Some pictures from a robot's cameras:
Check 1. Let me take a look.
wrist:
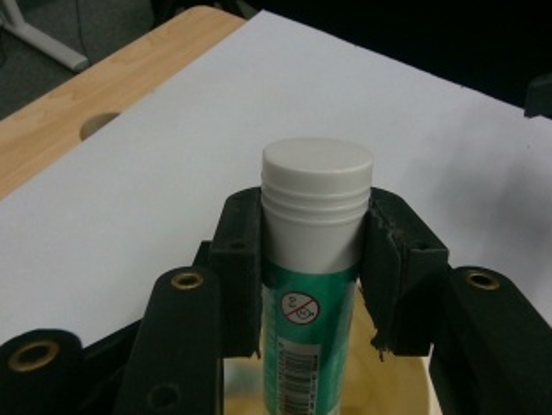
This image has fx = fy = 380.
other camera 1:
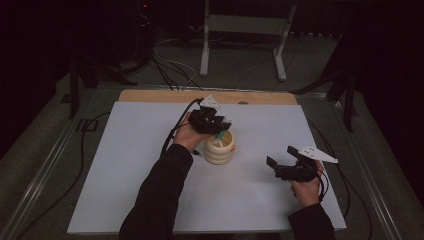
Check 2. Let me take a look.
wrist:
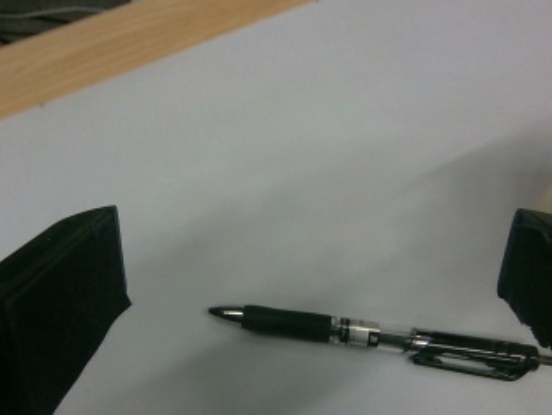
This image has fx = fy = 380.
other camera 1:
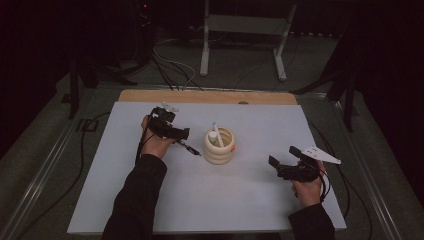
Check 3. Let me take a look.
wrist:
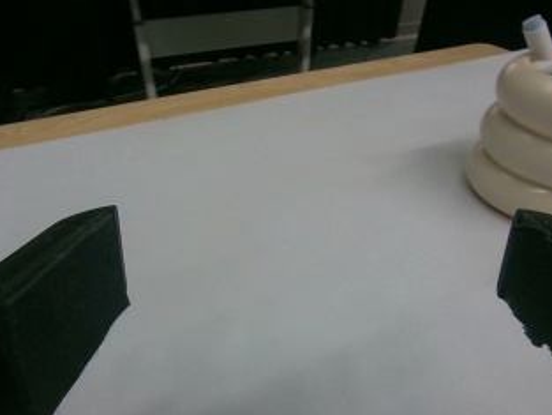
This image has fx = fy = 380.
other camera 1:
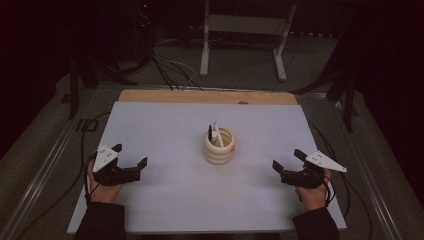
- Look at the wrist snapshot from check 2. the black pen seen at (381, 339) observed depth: 17 cm
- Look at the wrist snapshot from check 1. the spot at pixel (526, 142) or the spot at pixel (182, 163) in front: the spot at pixel (182, 163)
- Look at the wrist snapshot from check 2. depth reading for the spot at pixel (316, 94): 24 cm
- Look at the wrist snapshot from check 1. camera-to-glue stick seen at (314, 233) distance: 9 cm
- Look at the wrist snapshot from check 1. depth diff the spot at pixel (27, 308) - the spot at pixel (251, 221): 14 cm
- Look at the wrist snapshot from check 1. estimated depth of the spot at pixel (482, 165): 34 cm
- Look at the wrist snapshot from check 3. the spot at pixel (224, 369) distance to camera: 19 cm
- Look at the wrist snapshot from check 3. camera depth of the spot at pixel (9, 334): 6 cm
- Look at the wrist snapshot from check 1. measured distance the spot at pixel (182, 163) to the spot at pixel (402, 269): 26 cm
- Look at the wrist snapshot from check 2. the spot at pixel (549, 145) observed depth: 21 cm
